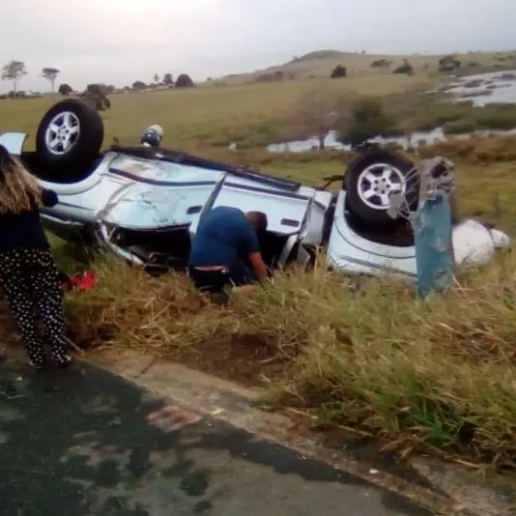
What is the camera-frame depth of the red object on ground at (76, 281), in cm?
622.9
